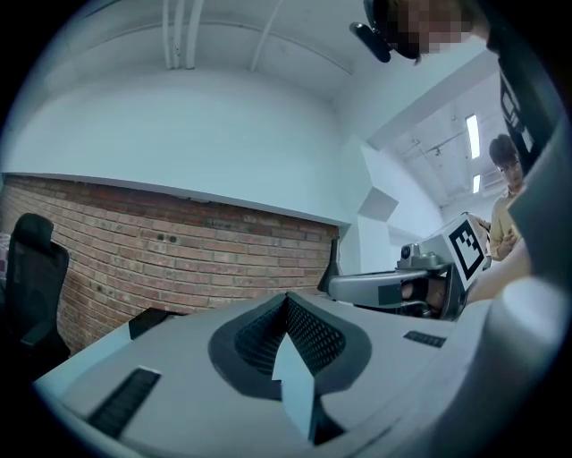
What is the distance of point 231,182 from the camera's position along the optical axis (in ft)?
1.973

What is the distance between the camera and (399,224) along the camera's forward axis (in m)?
1.184

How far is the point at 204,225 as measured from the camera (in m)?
0.623

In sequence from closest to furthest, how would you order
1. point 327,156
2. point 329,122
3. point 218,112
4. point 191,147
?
point 191,147 < point 218,112 < point 327,156 < point 329,122

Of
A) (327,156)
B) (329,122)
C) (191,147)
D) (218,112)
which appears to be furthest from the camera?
(329,122)

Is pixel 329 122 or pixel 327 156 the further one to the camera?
pixel 329 122

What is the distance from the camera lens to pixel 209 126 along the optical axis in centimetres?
61.6

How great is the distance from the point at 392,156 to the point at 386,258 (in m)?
2.039

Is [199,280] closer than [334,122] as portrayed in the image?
Yes

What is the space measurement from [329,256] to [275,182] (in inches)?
23.60

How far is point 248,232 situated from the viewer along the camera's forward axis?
712mm

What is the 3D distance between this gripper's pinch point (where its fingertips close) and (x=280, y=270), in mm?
652

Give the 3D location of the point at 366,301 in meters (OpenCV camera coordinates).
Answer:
(0.074, 0.068, 0.104)

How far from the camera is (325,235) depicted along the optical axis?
92.1cm

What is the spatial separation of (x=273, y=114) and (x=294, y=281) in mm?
1183

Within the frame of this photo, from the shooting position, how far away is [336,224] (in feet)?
2.935

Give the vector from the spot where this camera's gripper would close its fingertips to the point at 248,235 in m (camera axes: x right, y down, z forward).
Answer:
(-0.211, -0.005, 0.598)

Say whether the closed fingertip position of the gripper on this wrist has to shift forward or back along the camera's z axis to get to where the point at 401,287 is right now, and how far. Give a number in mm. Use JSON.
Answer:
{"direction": "back", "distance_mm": 18}

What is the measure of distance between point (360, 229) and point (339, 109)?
148.2cm

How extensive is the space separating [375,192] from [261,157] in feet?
2.443

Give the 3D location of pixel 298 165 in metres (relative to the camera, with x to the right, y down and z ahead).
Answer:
(0.078, -0.385, 0.803)

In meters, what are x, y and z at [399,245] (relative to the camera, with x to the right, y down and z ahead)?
(1.408, 0.233, 1.372)

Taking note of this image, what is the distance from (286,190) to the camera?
0.717 metres

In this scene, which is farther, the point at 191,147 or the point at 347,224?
the point at 347,224

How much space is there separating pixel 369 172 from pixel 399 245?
1.180 metres

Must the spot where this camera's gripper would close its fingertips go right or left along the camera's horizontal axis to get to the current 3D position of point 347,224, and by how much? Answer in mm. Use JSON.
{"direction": "right", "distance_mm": 405}

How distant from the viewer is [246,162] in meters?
0.659
